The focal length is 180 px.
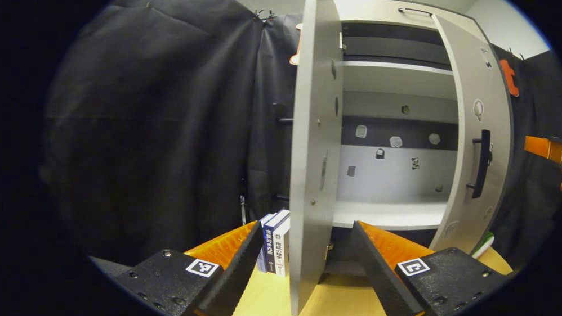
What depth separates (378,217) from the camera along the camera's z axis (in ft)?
1.261

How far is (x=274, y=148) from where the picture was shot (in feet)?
2.529

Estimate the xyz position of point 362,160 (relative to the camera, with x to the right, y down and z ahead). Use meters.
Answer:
(0.292, 0.014, 0.602)

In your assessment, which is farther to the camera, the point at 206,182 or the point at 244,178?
the point at 244,178

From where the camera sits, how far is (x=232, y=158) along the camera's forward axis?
2.143ft

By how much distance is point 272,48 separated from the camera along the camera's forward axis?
729mm

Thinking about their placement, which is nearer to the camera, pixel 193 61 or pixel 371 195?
pixel 193 61

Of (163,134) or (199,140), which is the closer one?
(163,134)

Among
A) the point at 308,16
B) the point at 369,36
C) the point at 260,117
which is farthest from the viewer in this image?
the point at 260,117

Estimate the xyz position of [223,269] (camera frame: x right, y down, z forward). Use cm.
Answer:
(-3.6, 7.2, 8.1)

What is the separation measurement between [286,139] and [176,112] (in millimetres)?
472

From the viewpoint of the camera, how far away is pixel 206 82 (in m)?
0.488

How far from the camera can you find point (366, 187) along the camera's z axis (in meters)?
0.603

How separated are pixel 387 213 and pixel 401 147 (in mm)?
294

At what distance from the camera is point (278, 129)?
76.5cm

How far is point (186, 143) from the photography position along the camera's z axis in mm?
460

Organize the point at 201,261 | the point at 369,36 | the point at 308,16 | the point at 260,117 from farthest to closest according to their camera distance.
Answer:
the point at 260,117 → the point at 369,36 → the point at 308,16 → the point at 201,261

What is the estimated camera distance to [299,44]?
673 mm

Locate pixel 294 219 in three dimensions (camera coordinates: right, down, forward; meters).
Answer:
(0.010, 0.059, 0.145)

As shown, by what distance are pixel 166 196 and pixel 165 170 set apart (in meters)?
0.079

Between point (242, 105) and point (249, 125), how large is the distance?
101mm

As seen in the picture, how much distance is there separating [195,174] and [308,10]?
1.713ft

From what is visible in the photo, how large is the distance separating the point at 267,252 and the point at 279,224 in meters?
0.131
